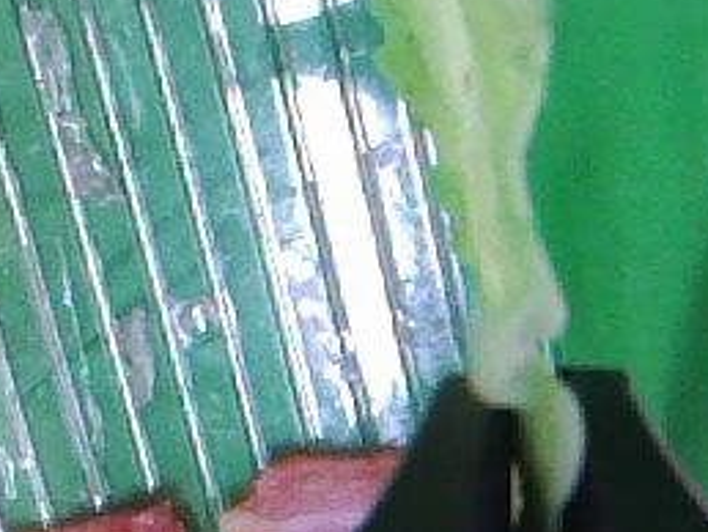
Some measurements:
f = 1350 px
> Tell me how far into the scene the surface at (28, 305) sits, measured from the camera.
Around 27.2 centimeters.
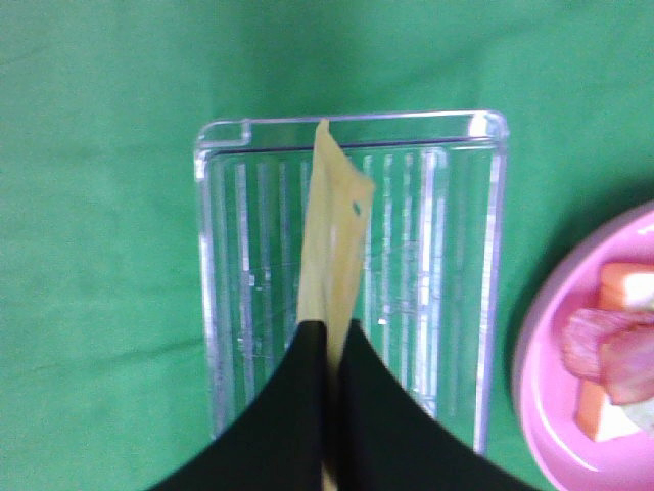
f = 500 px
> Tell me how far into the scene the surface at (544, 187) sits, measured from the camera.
Around 27.9 centimeters.
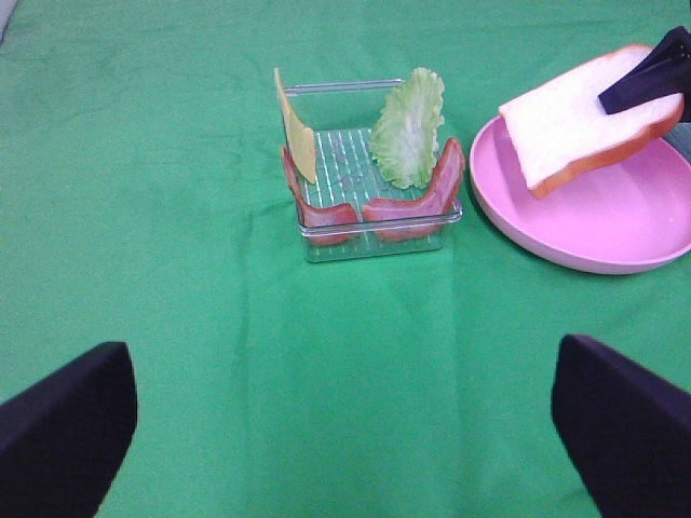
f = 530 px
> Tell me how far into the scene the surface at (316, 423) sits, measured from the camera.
Around 36.2 centimeters.
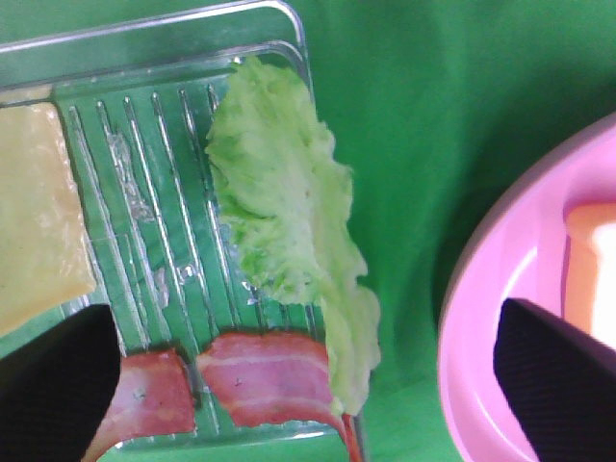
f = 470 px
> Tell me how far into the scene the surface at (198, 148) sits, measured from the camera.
Around 19.0 centimeters.
